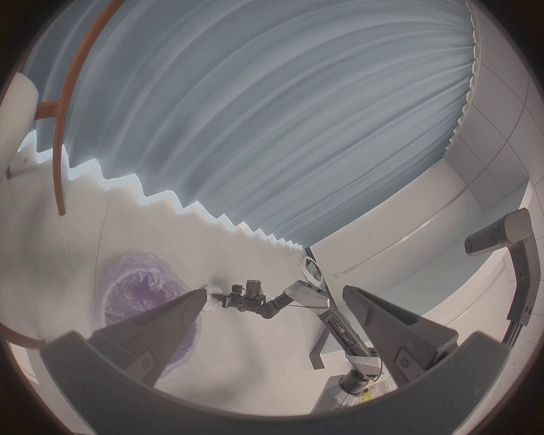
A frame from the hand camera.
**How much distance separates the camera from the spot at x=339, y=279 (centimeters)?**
187.1 cm, roughly.

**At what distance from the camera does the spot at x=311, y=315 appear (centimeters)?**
Around 127.5 cm.

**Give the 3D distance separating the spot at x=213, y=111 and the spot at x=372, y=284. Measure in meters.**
About 2.343 m.

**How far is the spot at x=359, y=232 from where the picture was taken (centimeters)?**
183.8 cm, roughly.

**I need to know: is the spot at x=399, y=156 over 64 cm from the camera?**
Yes.

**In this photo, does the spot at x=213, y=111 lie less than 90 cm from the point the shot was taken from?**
Yes.

